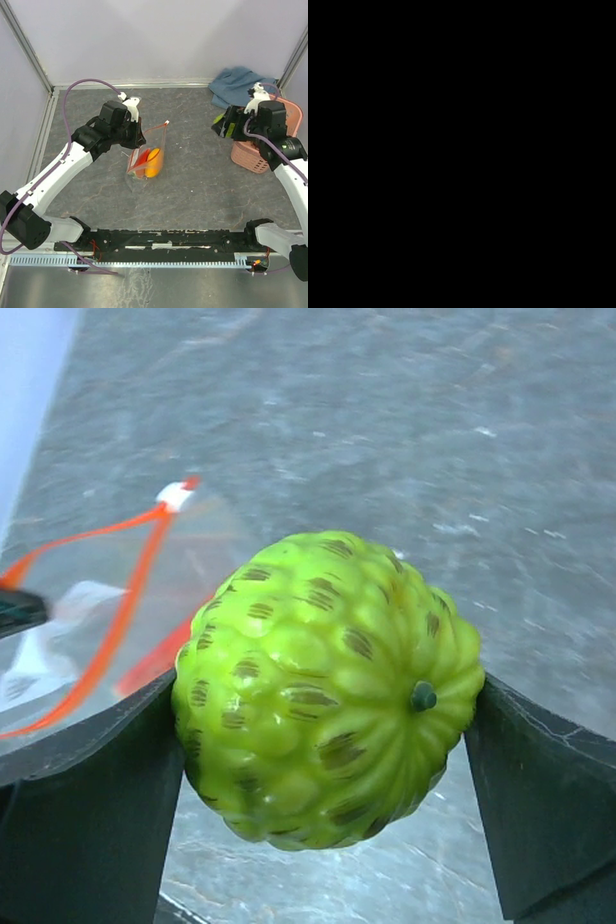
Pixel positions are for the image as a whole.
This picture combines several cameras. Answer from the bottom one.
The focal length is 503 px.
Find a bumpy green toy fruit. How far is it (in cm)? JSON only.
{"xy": [327, 686], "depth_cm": 9.6}
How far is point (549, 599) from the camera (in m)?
0.380
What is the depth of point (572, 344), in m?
0.408
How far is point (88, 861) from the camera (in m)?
0.083
